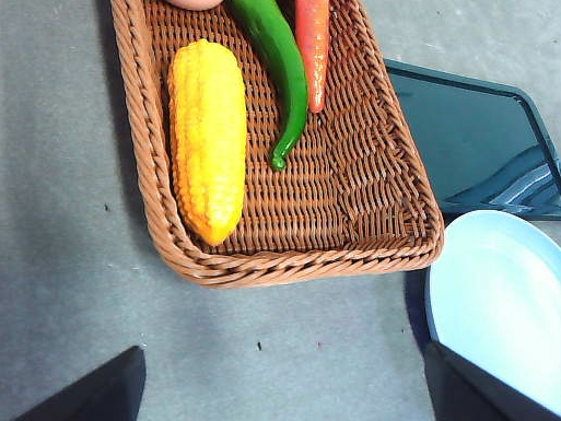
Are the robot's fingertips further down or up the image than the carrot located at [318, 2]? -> down
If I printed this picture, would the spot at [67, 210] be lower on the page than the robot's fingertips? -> no
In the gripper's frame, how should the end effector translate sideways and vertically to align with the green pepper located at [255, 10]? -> left: 2.5 cm, then up: 10.0 cm
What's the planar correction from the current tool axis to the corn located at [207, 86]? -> left: 4.9 cm, then up: 5.1 cm
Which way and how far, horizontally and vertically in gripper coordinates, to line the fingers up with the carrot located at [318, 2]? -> right: 2.3 cm, then up: 10.6 cm
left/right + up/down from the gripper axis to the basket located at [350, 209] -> right: 4.5 cm, then down: 3.6 cm
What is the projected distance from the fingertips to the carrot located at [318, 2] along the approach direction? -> 31.2 cm
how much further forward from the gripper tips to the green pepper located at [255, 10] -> 30.3 cm
